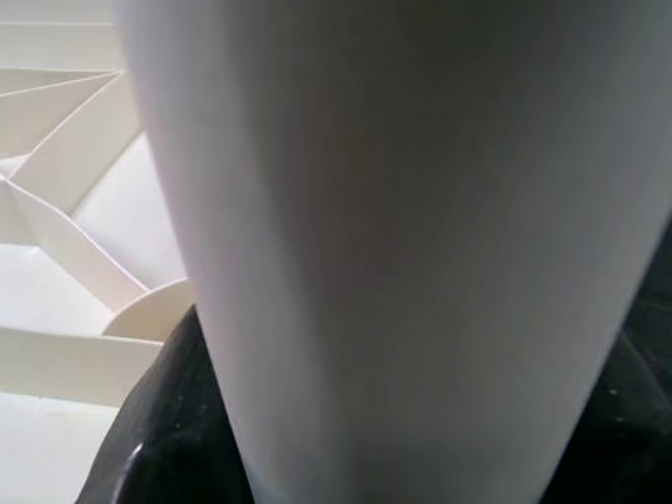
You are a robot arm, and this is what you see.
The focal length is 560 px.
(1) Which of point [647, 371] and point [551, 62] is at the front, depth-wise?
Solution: point [551, 62]
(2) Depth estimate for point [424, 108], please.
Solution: approximately 4.4 cm
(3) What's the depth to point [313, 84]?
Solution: approximately 4.3 cm
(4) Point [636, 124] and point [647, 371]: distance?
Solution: approximately 3.1 cm
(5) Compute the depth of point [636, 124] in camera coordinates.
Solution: approximately 4.6 cm
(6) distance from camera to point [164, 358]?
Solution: approximately 6.7 cm
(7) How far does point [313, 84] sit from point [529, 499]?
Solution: approximately 4.9 cm
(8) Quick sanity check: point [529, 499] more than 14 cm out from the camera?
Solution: nope
